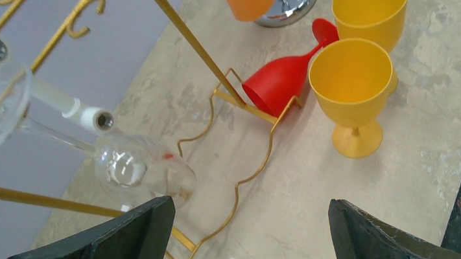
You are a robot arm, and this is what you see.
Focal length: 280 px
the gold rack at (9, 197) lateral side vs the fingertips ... left
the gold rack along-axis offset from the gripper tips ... 5 centimeters
